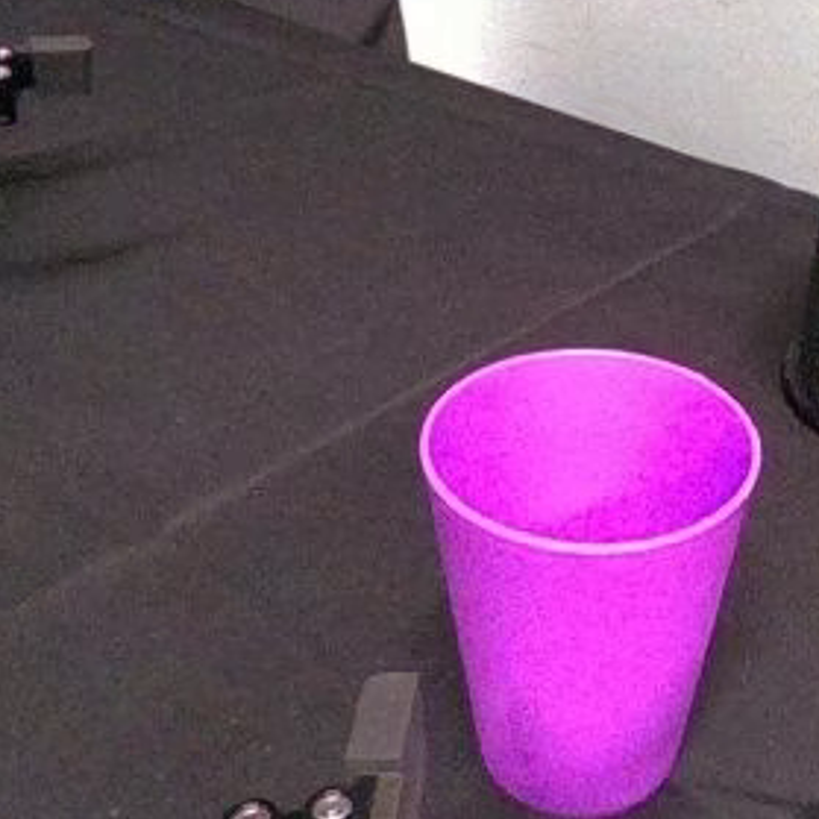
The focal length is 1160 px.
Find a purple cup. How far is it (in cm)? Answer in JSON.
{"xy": [594, 568], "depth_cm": 18.8}
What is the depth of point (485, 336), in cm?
41.0
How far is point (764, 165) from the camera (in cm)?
86.9
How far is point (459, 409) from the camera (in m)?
0.228
